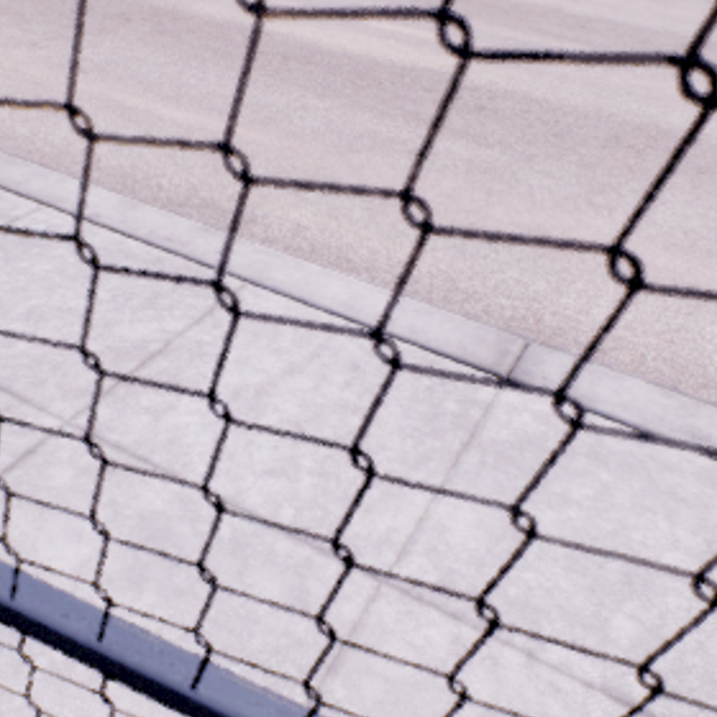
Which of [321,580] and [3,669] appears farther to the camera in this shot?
[321,580]

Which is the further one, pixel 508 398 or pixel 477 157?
pixel 477 157

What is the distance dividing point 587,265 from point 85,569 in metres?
3.64

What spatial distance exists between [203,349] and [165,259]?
2.47ft

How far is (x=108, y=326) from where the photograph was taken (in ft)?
11.0

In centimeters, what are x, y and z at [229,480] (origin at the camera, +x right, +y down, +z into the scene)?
(-46, 41, 275)

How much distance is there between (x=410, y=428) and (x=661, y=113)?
5.69 meters

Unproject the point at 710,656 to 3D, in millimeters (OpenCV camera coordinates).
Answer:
(991, 863, 2519)

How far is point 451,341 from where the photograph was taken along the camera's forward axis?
11.9 ft

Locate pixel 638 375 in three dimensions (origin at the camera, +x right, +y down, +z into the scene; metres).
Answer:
(1.31, 0.08, 4.17)

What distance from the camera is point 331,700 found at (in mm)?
2164

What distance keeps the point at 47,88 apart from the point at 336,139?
2360 millimetres

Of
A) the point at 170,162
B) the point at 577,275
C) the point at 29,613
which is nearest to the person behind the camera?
the point at 29,613

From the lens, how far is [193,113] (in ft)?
20.4

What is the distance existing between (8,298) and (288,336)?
4.04 feet

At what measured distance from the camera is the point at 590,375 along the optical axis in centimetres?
358

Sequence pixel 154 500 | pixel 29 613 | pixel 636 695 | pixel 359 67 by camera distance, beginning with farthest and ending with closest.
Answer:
pixel 359 67 > pixel 154 500 > pixel 636 695 > pixel 29 613

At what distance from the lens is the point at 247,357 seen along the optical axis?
10.9 feet

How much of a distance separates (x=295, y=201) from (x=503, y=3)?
6.81 meters

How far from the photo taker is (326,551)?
2.57m

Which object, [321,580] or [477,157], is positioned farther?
[477,157]

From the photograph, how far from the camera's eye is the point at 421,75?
7.76 meters

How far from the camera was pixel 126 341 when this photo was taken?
3289 mm
